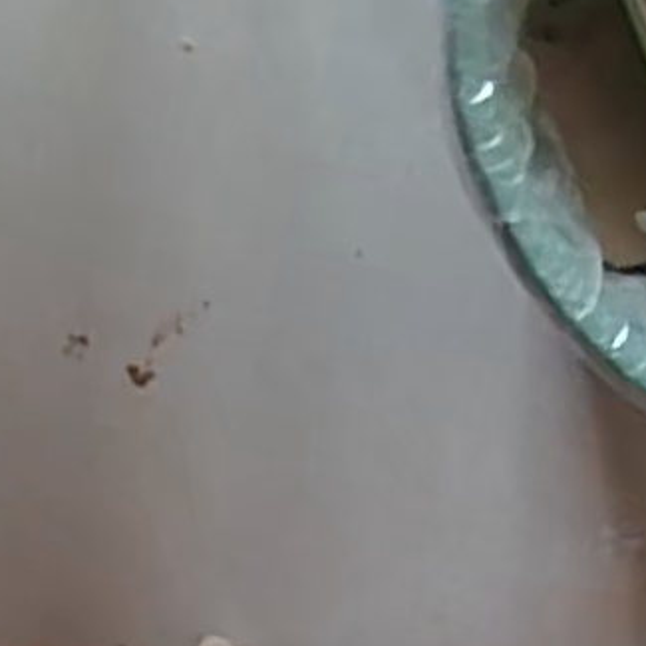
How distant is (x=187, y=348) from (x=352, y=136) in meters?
0.116

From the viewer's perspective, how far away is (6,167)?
59.9cm

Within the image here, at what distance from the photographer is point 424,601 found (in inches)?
23.30

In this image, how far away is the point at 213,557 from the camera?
60.0 centimetres

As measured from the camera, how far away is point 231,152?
590mm

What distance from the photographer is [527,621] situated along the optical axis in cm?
58.0

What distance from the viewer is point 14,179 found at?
59.9cm

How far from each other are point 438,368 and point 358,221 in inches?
2.81

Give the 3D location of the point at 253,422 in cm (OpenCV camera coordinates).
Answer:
(-3.0, 4.4, 59.7)

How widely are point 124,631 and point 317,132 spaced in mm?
234

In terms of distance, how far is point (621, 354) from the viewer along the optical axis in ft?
1.067

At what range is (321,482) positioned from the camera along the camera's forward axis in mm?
597

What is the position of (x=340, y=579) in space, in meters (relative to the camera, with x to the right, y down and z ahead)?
(0.008, 0.115, 0.597)

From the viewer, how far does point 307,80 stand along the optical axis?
58.1 centimetres

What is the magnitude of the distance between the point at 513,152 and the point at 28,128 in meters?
0.319

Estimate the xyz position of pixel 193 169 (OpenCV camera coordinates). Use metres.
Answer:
(-0.053, -0.064, 0.593)

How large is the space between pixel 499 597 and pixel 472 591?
0.013 meters

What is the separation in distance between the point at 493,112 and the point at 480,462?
0.922 feet
